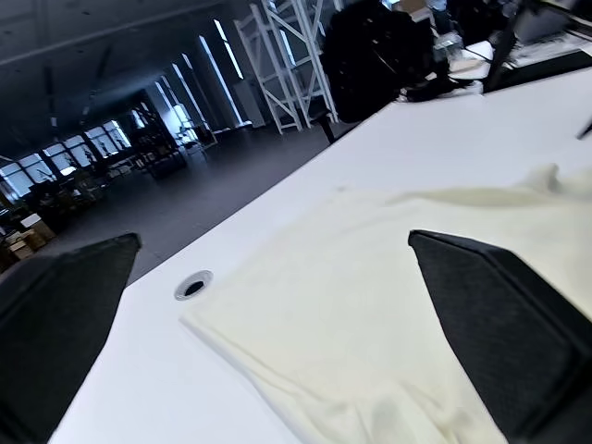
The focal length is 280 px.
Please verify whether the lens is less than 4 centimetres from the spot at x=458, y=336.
no

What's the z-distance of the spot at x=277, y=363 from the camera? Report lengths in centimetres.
25.1 centimetres.

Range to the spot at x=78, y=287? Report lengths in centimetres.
6.8 centimetres.

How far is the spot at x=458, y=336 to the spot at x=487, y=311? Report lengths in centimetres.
roughly 1.4 centimetres

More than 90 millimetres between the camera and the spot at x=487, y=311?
no

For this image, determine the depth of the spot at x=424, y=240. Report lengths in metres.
0.089 metres.

